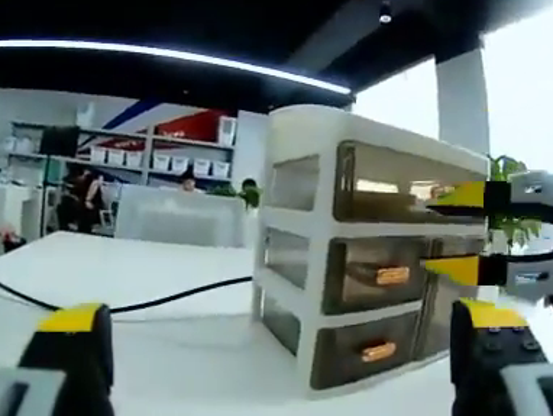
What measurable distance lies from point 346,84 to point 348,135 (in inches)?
175.59

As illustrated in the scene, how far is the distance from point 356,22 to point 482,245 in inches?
119.18

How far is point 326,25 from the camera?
2.742 meters

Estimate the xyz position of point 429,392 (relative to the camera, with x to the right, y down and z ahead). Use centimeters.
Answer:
(13.7, 16.9, 21.4)

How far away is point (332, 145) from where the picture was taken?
0.731ft

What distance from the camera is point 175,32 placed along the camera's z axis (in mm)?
3100

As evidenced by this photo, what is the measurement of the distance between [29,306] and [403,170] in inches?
16.89

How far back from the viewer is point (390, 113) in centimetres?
353.7

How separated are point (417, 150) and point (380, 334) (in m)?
0.163

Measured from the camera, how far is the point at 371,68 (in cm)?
358.3

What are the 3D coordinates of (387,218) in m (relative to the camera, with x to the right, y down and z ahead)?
(0.089, 0.009, 0.234)

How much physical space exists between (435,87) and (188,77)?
3614mm

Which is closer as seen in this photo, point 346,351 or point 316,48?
point 346,351

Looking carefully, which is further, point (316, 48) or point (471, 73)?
point (316, 48)

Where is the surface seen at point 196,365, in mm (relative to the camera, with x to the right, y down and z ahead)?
(-74, 149, 251)

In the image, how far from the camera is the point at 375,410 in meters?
0.196

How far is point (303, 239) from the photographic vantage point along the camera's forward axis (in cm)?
27.6

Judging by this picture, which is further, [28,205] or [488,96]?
[28,205]

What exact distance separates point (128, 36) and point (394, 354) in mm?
4172

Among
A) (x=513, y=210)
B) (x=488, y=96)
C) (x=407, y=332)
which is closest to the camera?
(x=513, y=210)

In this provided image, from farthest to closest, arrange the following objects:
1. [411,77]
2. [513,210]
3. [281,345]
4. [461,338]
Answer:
[411,77], [281,345], [513,210], [461,338]

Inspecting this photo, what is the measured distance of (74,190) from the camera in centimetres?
329.1

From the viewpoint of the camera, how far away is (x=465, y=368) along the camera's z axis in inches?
2.83
